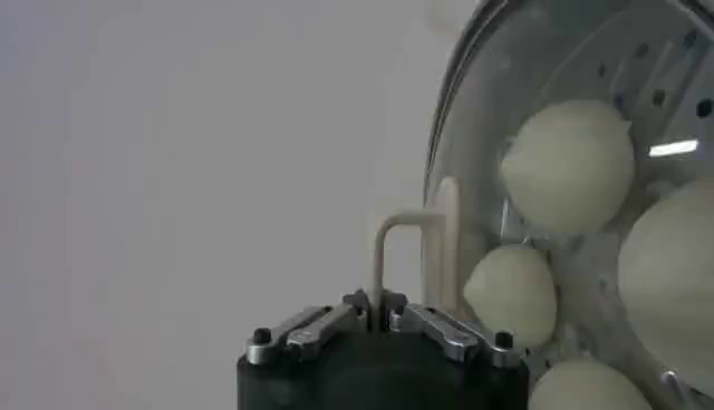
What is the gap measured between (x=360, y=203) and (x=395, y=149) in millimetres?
90

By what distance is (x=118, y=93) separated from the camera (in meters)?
0.478

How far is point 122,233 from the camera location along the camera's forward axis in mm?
487

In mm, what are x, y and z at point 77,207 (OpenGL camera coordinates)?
(-364, -3, -479)

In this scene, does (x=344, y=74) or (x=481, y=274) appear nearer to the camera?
(x=481, y=274)

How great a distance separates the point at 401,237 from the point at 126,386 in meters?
0.430

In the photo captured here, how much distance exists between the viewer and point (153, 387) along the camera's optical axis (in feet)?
1.654

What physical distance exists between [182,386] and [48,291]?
0.708ft

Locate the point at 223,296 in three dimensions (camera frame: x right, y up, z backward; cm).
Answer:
(-18.1, -12.7, -50.7)

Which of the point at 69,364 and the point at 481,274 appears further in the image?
the point at 69,364

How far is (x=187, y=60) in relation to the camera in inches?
19.09

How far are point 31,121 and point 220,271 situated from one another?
0.305 metres

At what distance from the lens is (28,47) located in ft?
1.524

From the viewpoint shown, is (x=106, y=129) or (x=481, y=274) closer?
(x=481, y=274)

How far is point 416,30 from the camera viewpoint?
50.8cm

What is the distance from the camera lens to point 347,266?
0.526 metres

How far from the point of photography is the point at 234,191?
50.0cm

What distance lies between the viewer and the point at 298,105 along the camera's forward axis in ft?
1.648

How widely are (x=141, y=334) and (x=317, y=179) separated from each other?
32.0 cm

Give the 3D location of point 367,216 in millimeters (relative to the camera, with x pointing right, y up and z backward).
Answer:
(19, -16, -525)

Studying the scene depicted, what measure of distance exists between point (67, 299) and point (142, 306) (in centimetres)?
9.4
